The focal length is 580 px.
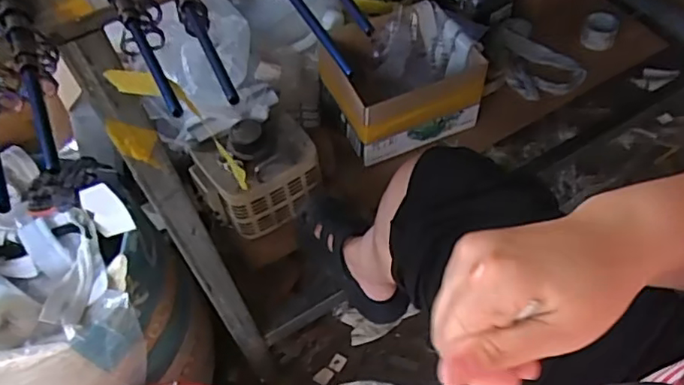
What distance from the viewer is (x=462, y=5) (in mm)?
1247

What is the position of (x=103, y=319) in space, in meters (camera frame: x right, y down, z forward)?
(-0.282, 0.156, 0.719)

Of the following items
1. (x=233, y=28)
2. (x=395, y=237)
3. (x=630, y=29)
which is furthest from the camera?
(x=630, y=29)

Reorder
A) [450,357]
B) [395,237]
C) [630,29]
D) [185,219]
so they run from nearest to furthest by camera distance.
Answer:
[450,357] → [395,237] → [185,219] → [630,29]

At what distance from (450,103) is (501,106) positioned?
0.178 meters

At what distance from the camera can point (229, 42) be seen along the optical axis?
1079 millimetres

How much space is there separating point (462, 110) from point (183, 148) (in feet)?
1.761

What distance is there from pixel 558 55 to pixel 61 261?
43.13 inches

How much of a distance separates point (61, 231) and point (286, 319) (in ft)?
1.104

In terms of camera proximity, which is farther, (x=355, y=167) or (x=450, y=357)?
(x=355, y=167)

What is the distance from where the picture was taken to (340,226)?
36.43 inches

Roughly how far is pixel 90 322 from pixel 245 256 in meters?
0.398

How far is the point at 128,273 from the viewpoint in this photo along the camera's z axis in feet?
2.476

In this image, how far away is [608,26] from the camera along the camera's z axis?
133.3cm

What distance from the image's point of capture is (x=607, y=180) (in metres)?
1.307

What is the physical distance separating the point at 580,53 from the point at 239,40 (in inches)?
30.49

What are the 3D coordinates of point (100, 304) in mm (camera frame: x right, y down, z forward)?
(-292, 142, 738)

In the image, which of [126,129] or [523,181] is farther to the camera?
[126,129]

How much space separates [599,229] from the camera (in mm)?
248

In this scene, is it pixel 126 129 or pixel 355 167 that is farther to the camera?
pixel 355 167

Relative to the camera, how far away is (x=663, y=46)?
4.343 feet

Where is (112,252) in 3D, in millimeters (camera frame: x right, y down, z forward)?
(-301, 85, 811)

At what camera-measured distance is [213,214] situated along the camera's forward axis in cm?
109.7
